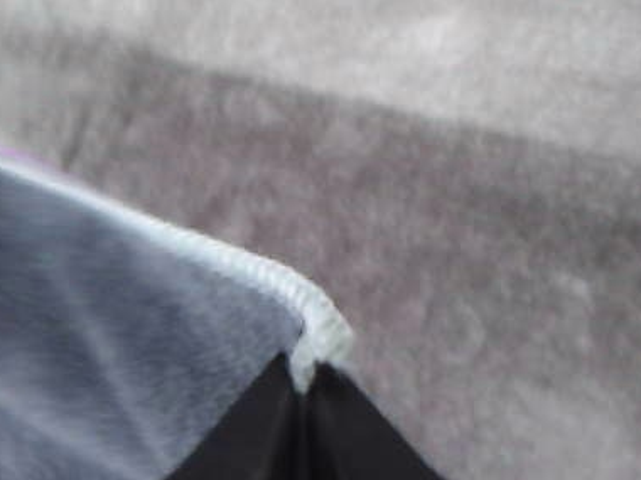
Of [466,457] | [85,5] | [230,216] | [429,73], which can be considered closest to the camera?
[466,457]

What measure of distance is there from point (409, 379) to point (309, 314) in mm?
76

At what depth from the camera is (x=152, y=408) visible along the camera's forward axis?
0.188m

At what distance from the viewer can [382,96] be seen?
0.212 metres

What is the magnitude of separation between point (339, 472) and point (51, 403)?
0.150m

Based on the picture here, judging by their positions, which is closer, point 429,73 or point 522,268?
point 522,268

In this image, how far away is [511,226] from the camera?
0.185 metres

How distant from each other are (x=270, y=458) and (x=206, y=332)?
8.2cm

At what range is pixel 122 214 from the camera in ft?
0.613

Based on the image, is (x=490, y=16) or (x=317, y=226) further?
(x=317, y=226)

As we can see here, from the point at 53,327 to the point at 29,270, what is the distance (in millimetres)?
17

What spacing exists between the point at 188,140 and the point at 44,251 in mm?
66

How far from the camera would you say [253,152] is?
0.235 meters

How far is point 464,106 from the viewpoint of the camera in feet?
0.646

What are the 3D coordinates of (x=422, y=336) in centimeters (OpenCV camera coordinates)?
(2.6, 2.4, 19.4)

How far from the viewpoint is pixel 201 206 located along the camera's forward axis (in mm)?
244

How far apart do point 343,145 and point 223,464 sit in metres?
0.139

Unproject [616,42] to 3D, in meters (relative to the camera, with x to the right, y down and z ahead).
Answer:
(0.069, -0.046, 0.178)

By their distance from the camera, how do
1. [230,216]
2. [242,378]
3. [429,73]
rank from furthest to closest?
[230,216], [429,73], [242,378]

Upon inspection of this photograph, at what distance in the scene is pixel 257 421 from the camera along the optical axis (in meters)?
0.100

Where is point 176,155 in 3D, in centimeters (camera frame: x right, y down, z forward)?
(-4.9, -2.8, 25.4)

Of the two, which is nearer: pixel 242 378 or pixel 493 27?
pixel 242 378

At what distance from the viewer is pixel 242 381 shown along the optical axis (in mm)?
163
